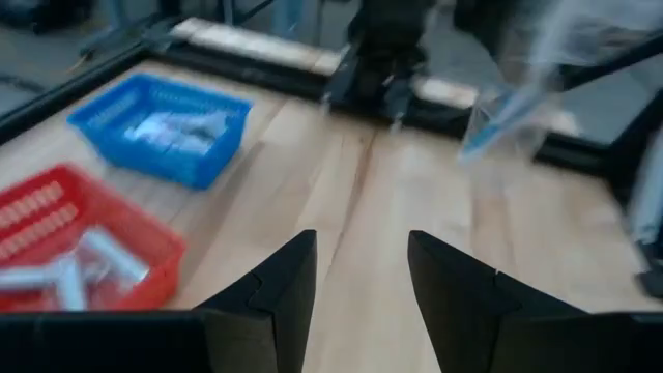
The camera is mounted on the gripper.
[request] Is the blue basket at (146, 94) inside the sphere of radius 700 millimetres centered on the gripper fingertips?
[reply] yes
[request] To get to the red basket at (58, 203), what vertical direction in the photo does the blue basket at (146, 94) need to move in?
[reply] down
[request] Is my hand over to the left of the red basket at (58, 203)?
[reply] no
